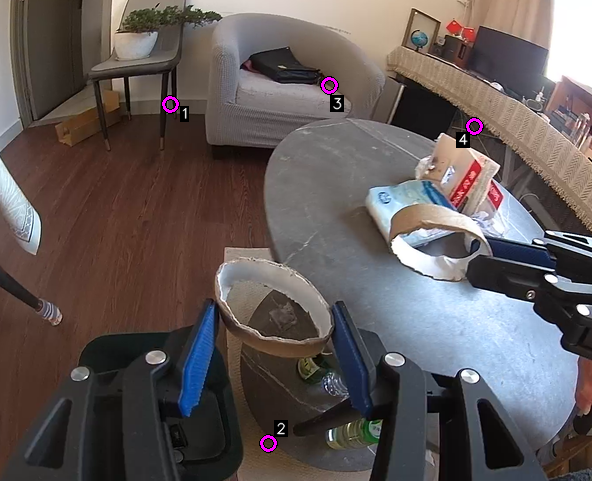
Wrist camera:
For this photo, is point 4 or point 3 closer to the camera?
Looking at point 4 and point 3, what sits nearer the lens is point 3.
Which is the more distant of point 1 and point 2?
When point 1 and point 2 are compared by camera distance, the farther is point 1.
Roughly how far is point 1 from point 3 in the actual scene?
The Euclidean distance from point 1 to point 3 measures 37.5 inches.
